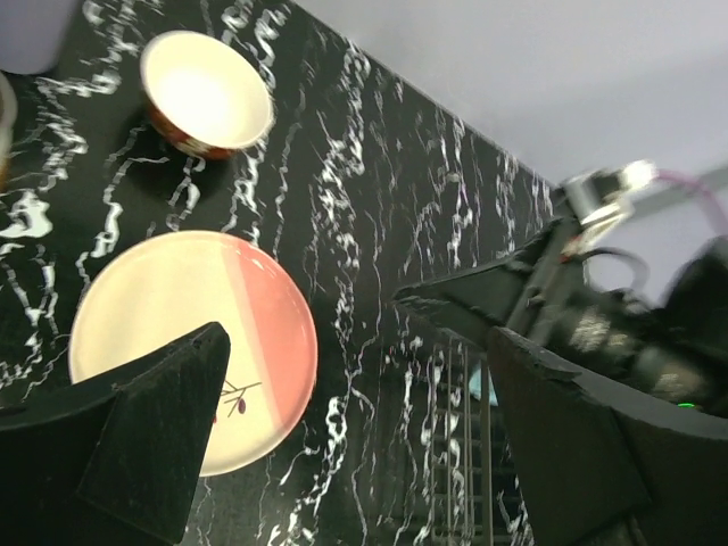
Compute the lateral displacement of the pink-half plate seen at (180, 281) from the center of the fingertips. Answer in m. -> left: 0.161 metres
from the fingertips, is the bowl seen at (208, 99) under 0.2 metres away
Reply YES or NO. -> NO
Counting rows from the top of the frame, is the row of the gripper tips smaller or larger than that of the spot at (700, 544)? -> smaller
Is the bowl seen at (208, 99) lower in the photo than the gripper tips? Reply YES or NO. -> NO
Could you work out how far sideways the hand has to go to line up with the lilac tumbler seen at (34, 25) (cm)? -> left: 24.1 centimetres
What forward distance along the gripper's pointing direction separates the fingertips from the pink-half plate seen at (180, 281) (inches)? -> ~6.5 inches
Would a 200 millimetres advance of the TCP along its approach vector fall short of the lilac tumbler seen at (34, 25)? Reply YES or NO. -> YES
